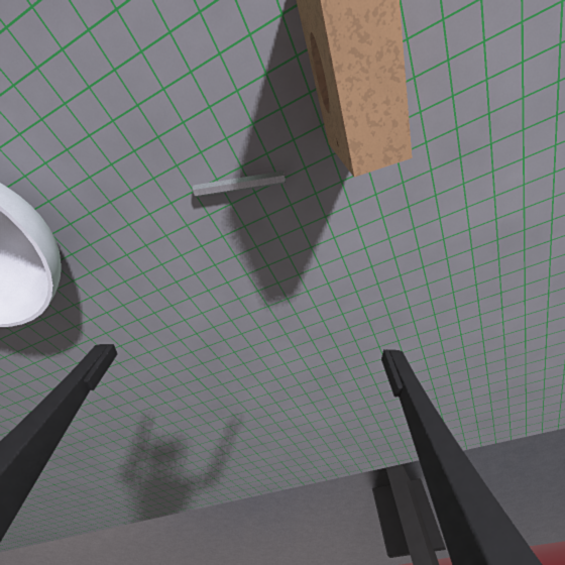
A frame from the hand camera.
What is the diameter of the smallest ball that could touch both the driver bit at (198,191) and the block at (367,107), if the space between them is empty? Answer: 1.4 inches
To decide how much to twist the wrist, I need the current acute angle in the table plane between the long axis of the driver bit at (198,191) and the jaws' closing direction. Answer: 9 deg
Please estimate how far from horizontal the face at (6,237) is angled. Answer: 0 deg
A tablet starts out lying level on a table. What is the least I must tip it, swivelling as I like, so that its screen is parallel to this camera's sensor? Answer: 35 deg
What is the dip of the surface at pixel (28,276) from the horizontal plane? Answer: 42 deg
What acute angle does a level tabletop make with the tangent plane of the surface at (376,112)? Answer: 0 deg
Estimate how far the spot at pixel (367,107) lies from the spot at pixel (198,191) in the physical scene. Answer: 5.4 inches
